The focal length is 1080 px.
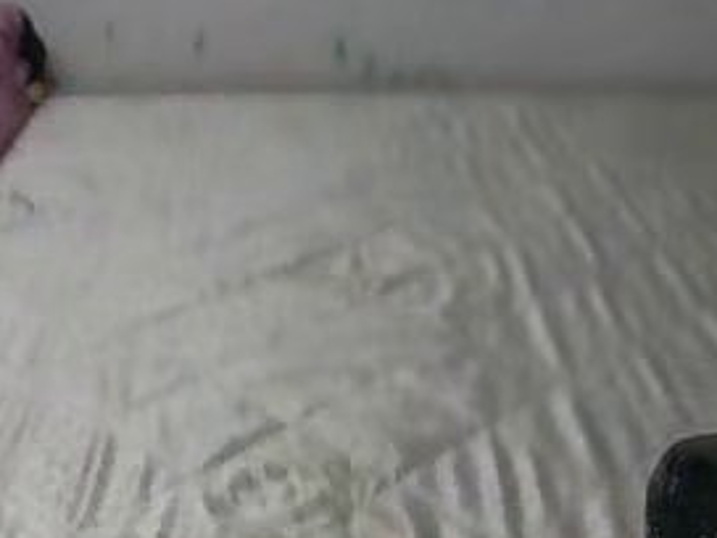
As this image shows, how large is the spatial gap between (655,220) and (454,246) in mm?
217

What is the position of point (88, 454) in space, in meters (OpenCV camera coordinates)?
(-0.186, 0.128, 0.715)

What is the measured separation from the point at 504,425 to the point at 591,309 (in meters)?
0.203

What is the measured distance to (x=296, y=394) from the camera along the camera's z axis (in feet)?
2.603

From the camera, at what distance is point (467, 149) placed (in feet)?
4.210

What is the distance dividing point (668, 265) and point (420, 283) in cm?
23.3

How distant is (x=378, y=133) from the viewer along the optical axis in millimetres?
1326

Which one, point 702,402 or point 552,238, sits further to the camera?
point 552,238

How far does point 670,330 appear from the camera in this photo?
2.957ft

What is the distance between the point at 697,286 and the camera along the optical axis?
97.8 cm

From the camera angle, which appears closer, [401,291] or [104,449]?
[104,449]

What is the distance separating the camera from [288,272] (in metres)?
0.977

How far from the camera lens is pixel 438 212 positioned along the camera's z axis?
43.74 inches

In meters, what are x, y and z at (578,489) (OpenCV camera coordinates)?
(0.143, 0.145, 0.702)

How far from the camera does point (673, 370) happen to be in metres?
0.844

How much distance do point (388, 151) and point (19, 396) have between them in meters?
0.612

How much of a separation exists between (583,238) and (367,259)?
21.5cm

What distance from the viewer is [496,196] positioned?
115.2cm

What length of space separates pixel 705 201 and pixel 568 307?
0.302 metres

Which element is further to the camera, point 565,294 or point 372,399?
point 565,294

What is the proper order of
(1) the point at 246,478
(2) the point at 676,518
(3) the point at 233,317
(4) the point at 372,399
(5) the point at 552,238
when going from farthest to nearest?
1. (5) the point at 552,238
2. (3) the point at 233,317
3. (4) the point at 372,399
4. (1) the point at 246,478
5. (2) the point at 676,518

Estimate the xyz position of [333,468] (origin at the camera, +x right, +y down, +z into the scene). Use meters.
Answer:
(-0.017, 0.135, 0.712)

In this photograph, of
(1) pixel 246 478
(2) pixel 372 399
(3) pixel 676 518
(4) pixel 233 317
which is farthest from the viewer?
(4) pixel 233 317
